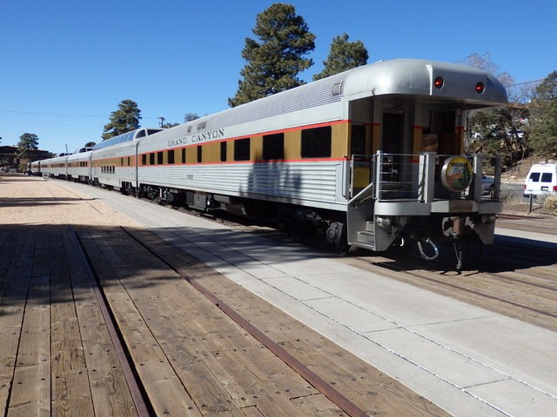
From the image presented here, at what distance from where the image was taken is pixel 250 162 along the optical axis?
12.4 m

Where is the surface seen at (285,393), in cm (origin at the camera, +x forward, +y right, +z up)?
(369, 5, -144)

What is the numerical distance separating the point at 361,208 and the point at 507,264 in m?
3.21

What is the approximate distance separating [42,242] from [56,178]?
6427 centimetres

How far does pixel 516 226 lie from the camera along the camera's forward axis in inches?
627

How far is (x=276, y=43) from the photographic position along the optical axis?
127 feet

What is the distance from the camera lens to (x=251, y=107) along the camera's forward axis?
12594 mm

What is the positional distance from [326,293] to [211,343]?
2.41 metres

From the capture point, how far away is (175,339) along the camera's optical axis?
15.8 ft

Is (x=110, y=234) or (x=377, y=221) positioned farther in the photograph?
(x=110, y=234)

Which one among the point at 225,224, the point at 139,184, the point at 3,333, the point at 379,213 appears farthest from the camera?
the point at 139,184

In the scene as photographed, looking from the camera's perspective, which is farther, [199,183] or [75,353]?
[199,183]

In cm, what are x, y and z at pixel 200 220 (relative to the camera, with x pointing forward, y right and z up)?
(1555, -254, -38)

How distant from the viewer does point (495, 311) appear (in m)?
5.96

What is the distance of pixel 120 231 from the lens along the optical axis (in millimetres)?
12453

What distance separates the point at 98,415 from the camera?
3.32 m

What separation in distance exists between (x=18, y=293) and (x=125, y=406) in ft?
12.2

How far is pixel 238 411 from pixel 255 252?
21.1 feet

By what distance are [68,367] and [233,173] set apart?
9.69m

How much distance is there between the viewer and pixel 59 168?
6200cm

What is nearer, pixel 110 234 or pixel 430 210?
pixel 430 210

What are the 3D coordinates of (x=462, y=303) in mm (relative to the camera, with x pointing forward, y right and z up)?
(6270, 2421, -1253)

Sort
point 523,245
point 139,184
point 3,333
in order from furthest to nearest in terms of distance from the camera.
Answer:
point 139,184 > point 523,245 > point 3,333
